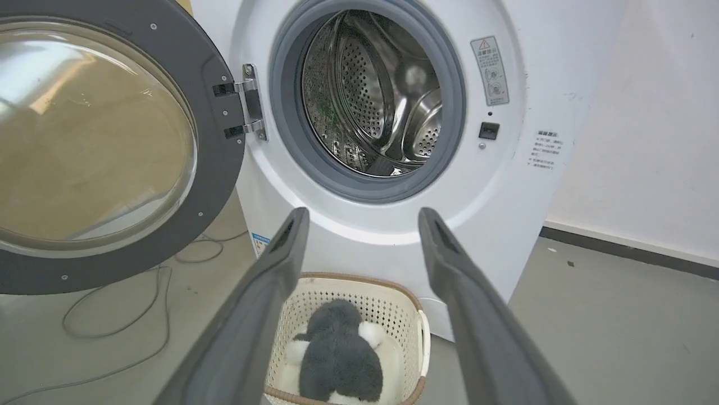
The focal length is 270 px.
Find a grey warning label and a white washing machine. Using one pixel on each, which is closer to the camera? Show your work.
Grey warning label: at (485, 48), depth ≈ 31.8 cm
White washing machine: at (388, 107), depth ≈ 78.9 cm
Depths: 31.8 < 78.9
Closer to the camera: grey warning label
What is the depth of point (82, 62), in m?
0.304
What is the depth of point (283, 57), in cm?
44.1
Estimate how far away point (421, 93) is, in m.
0.737
